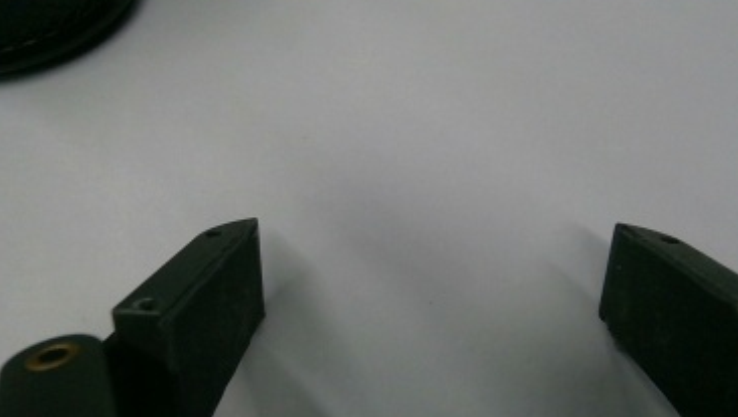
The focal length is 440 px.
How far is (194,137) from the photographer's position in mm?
127

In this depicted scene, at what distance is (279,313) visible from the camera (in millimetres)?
102

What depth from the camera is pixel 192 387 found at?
2.40 inches

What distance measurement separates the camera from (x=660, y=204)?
0.371 ft

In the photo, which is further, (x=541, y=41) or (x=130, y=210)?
(x=541, y=41)

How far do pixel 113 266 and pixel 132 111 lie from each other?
50 millimetres

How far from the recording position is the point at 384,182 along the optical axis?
118 mm

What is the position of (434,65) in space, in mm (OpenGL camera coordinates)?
(21, 46, -140)

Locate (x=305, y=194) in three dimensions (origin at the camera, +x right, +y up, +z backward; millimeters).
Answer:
(-17, 4, -117)

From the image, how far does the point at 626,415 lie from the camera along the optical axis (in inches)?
3.48

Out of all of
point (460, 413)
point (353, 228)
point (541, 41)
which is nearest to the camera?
point (460, 413)

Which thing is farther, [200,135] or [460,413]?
[200,135]

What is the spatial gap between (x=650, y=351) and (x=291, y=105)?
108mm

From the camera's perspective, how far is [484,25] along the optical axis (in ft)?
0.488

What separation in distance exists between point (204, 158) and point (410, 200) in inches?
2.29

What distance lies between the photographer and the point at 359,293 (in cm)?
10.3

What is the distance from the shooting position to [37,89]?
0.138 metres

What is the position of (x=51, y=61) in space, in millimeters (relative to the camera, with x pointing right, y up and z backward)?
(-101, 47, -143)

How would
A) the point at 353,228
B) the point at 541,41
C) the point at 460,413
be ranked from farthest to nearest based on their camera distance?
the point at 541,41
the point at 353,228
the point at 460,413

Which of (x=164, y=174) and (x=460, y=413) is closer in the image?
(x=460, y=413)

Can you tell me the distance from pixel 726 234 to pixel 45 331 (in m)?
0.163

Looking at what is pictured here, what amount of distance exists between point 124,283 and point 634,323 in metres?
0.106

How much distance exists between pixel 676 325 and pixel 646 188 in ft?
0.199
